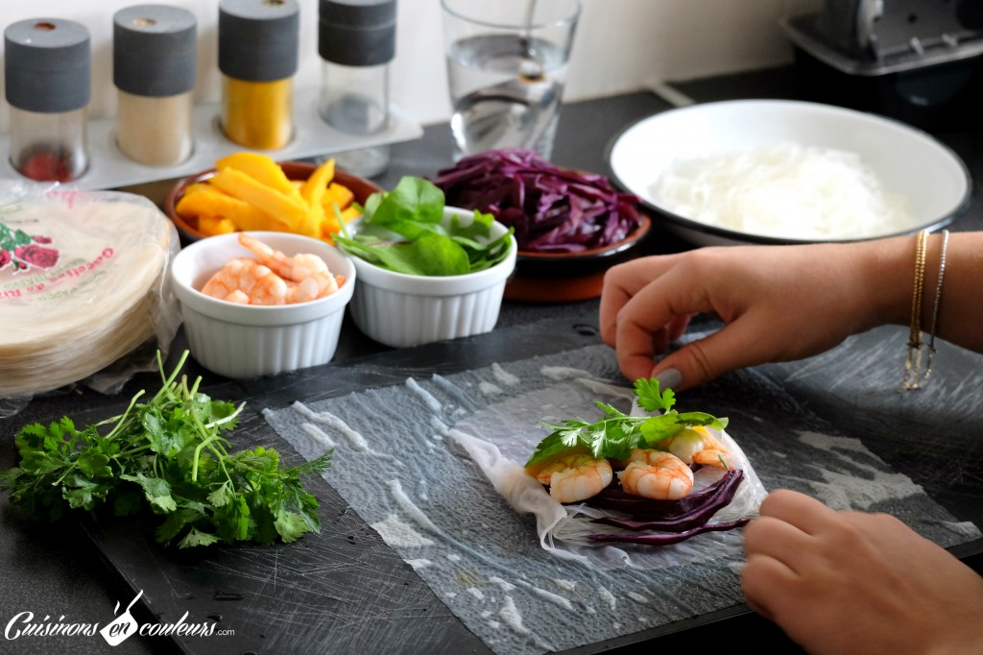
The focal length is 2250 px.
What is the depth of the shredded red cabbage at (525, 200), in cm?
133.2
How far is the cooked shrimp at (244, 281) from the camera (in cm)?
120.6
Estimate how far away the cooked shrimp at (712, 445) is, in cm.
115.4
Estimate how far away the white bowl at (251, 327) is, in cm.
121.6
